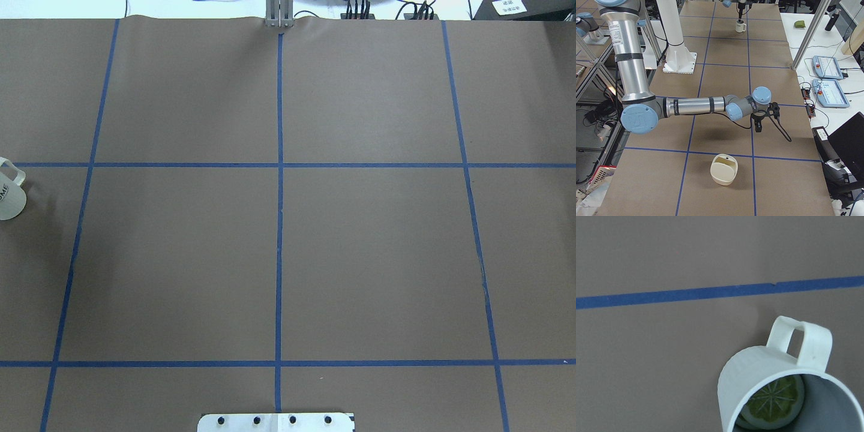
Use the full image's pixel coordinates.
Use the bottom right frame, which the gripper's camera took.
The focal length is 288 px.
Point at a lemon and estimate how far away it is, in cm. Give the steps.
Pixel: (772, 401)
Opposite edges: (736, 425), (805, 390)
Size in the image = sqrt((805 - 736)^2 + (425 - 390)^2) = 77 px
Real size: about 5.9 cm
Distance = focal length * real size / size in the image = 288 * 5.9 / 77 = 22.1 cm
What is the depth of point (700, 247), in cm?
24.4
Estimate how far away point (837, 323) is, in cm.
25.4
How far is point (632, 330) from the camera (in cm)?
24.2
